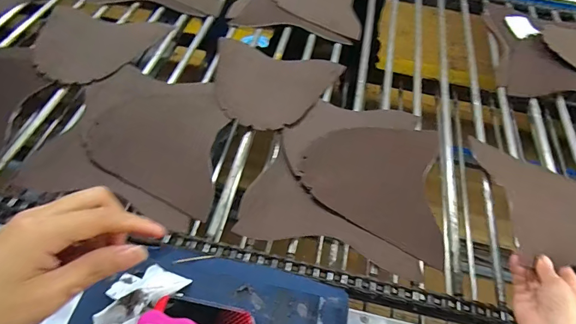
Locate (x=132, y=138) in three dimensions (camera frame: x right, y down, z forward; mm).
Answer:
(-260, -40, 624)

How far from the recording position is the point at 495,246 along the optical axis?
54.0 cm

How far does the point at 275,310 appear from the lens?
446mm

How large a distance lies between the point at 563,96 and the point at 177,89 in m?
0.749

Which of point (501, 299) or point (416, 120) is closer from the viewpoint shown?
point (501, 299)

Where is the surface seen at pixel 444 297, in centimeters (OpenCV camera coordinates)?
(20.9, 18.0, 49.7)

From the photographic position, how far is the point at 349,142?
63.0cm

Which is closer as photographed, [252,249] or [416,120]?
[252,249]

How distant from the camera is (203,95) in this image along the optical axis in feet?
2.246

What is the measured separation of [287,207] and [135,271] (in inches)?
8.49

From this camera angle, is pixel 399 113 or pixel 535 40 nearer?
pixel 399 113

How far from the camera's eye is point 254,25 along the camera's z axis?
808mm

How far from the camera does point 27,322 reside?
0.215 metres

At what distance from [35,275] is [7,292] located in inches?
0.57

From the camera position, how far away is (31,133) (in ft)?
1.992

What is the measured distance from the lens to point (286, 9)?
84.0 centimetres

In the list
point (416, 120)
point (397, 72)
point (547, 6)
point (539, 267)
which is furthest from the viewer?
point (547, 6)

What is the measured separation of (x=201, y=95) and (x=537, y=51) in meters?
0.728

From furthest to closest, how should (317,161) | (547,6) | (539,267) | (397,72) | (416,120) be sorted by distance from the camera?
(547,6) > (397,72) > (416,120) > (317,161) > (539,267)

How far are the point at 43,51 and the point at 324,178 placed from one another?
574 mm

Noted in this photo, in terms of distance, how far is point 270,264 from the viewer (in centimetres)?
50.6

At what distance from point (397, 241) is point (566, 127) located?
428 millimetres

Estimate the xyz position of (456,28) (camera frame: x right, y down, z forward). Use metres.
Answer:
(0.389, -0.308, 0.861)
